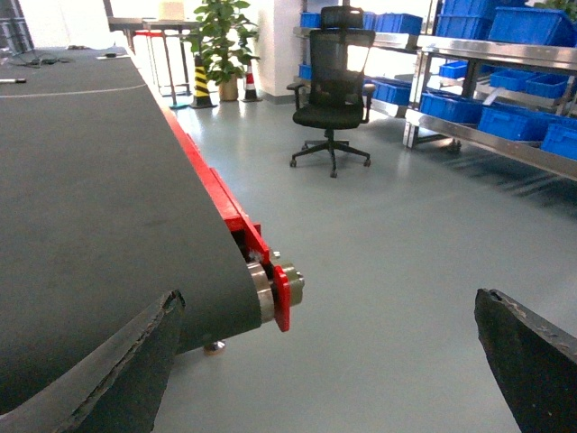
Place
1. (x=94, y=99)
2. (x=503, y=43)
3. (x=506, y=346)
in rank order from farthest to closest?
(x=503, y=43)
(x=94, y=99)
(x=506, y=346)

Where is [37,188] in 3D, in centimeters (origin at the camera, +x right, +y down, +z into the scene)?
(-48.4, -6.6, 68.0)

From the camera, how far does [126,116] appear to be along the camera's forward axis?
3.661 feet

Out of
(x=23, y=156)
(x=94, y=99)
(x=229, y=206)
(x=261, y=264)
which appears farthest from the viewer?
(x=94, y=99)

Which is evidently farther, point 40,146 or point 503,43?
point 503,43

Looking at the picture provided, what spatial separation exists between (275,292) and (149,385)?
0.419 metres

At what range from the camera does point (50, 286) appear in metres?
0.442

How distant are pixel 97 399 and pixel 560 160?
2.621 m

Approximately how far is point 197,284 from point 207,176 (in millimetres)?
339

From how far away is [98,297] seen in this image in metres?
0.429

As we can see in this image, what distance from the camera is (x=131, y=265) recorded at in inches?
18.91

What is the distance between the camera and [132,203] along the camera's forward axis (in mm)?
633

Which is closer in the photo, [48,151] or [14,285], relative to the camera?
[14,285]

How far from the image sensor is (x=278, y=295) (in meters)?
0.491

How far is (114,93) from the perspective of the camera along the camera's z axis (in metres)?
1.403

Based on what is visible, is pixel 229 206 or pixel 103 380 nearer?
pixel 103 380

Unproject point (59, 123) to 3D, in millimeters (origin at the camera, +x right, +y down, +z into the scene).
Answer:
(-686, -295, 1052)

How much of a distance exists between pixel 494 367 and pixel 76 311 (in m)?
0.441

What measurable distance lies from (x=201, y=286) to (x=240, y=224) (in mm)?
162

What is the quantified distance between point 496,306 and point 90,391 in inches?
3.67

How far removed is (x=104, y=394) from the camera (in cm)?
6.5

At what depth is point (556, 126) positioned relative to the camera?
2.143 m

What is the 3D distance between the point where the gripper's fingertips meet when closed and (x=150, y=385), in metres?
0.048

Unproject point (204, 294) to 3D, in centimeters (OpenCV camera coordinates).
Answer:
(-11.1, 8.7, 44.6)

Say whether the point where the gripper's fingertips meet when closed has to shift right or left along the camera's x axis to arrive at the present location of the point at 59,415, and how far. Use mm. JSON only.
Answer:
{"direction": "left", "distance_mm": 48}

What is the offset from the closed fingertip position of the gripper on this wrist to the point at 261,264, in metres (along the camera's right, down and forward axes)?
(-0.056, 0.037, 0.431)

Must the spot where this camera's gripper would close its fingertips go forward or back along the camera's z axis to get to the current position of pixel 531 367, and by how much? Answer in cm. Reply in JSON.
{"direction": "back", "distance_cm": 2.1}
